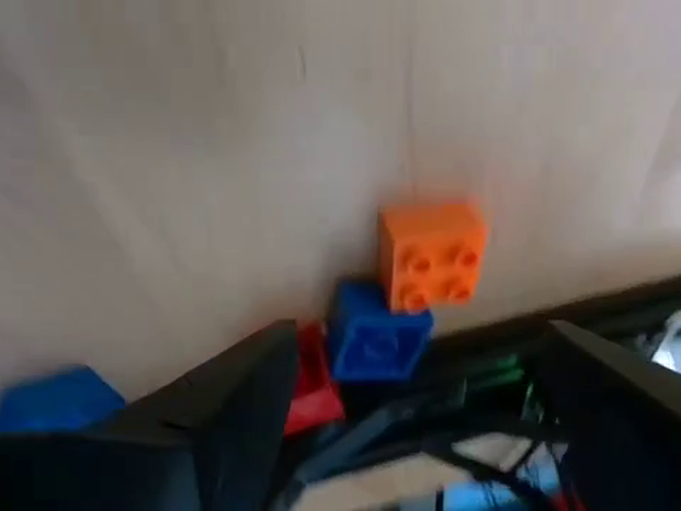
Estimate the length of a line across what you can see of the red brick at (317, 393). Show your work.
Actual span ≈ 3.5 cm
Edges: (313, 428), (326, 334)
Span in pixels = √((326 - 313)² + (428 - 334)²) = 95 px
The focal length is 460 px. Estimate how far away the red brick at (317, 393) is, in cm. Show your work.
Depth = focal length · actual span / span in pixels = 460 · 3.5 / 95 = 16.9 cm
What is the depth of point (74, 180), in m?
0.12
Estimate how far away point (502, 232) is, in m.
0.17
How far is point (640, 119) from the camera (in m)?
0.15
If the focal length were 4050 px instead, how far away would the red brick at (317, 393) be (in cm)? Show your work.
Depth = focal length · actual span / span in pixels = 4050 · 3.5 / 95 = 149.2 cm
